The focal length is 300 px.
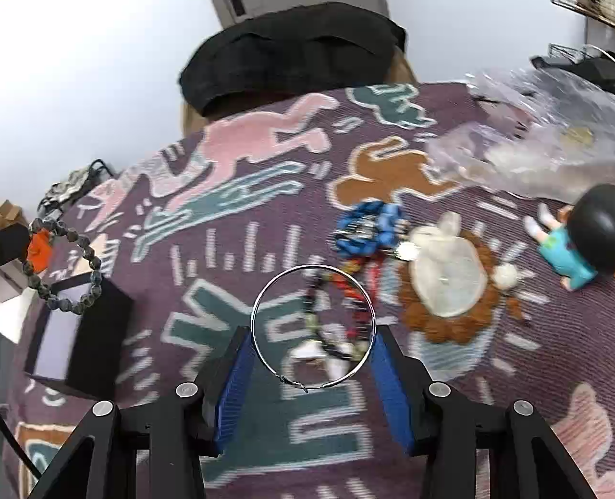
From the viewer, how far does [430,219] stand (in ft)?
0.80

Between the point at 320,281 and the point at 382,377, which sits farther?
the point at 320,281

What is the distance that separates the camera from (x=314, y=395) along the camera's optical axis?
0.18 m

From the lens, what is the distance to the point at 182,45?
1167 mm

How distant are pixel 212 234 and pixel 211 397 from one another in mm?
246

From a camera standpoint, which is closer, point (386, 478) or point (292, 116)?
point (386, 478)

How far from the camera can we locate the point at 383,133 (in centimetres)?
34.3

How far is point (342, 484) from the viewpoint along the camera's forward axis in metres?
0.13

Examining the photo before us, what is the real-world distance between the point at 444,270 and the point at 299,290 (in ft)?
0.36

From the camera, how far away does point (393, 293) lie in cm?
21.0

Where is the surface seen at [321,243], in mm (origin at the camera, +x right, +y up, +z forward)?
(12, 6, 258)

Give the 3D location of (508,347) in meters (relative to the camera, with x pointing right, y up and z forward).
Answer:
(0.136, -0.065, 0.159)

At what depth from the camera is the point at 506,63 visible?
632 mm

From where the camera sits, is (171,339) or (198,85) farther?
(198,85)

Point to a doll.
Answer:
[590, 235]

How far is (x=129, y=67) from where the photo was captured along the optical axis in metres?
1.16

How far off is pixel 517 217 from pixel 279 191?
0.800 feet

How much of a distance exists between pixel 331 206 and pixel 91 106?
177.6cm

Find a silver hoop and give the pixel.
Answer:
(313, 336)
